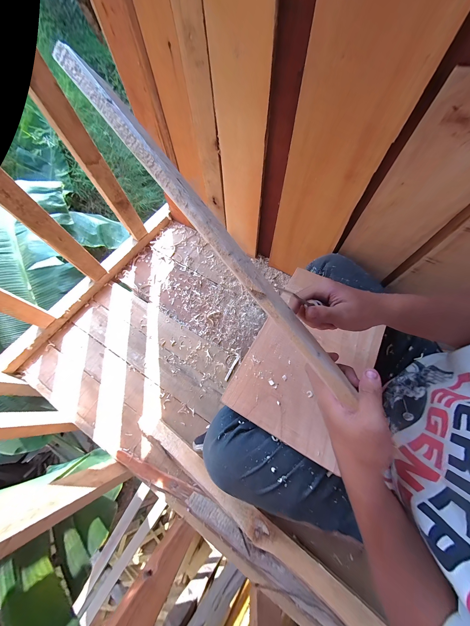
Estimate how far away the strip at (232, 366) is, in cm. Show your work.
Edge pixels: (239, 355), (226, 382)
True span ≈ 8.6 cm
Span in pixels = √((239 − 226)² + (382 − 355)²) = 30 px
Focal length ≈ 210 px
Distance from the camera = focal length × true span / span in pixels = 210 × 8.6 / 30 = 60.2 cm
